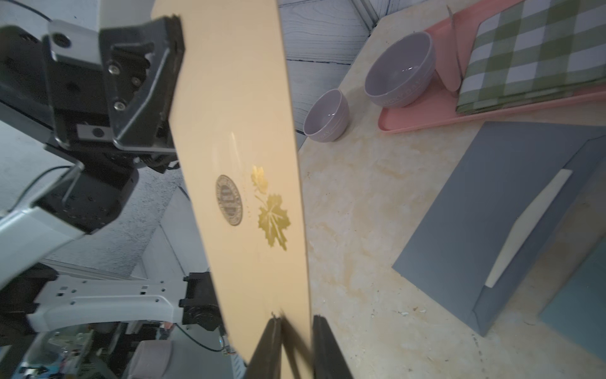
**Question:** How far does pixel (466, 153) lie from the point of view of this shot?
**Answer:** In camera coordinates, pixel (466, 153) has a depth of 27.8 cm.

**Question:** What depth would a depth sensor at the camera report for the gold leaf emblem at (274, 220)?
**Answer:** From the viewpoint of this photo, the gold leaf emblem at (274, 220) is 8.5 cm away.

**Question:** Tell me whether pixel (382, 282) is closer to the camera than the round wax seal at (229, 199).
**Answer:** No

**Question:** Camera distance of pixel (142, 352)?
**Answer:** Pixel (142, 352) is at a depth of 64.0 cm.

